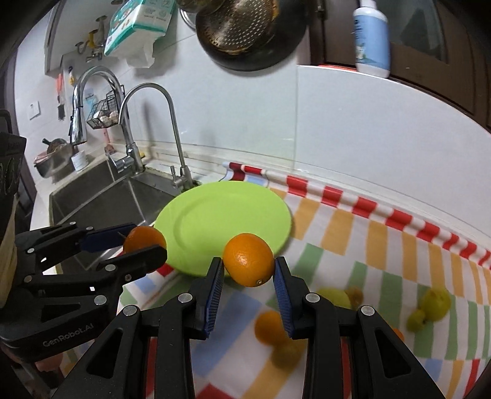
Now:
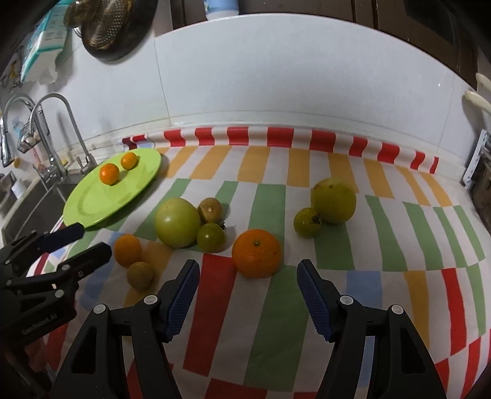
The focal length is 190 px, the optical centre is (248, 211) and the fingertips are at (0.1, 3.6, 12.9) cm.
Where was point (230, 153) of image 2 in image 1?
[356, 226]
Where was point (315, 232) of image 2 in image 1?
[419, 329]
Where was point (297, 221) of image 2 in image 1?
[412, 319]
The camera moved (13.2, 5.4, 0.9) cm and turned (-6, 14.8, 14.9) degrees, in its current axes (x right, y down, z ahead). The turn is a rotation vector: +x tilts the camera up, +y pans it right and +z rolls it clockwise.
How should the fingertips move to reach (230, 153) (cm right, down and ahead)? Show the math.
Match in image 1: (356, 226)
Lens distortion: too large to triangulate
Depth by eye ≈ 31.5 cm
Right of the camera ≈ -3.0 cm
Down from the camera ≈ -9.9 cm
From the fingertips = (right, down, depth) − fingertips = (-3.0, -9.9, 31.5) − (0.1, 3.6, 12.9) = (-3.1, -13.5, 18.6) cm
If I closed now, would that point be between the fingertips? no
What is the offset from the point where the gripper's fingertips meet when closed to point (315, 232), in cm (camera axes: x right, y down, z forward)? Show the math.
Match in image 1: (419, 329)
Lens distortion: too large to triangulate
Depth by eye ≈ 17.3 cm
Right of the camera ≈ 6.4 cm
Down from the camera ≈ 2.0 cm
From the fingertips = (right, down, depth) − fingertips = (6.4, 2.0, 17.3) − (0.1, 3.6, 12.9) = (6.3, -1.6, 4.4) cm
If I closed now, would that point be between the fingertips? no
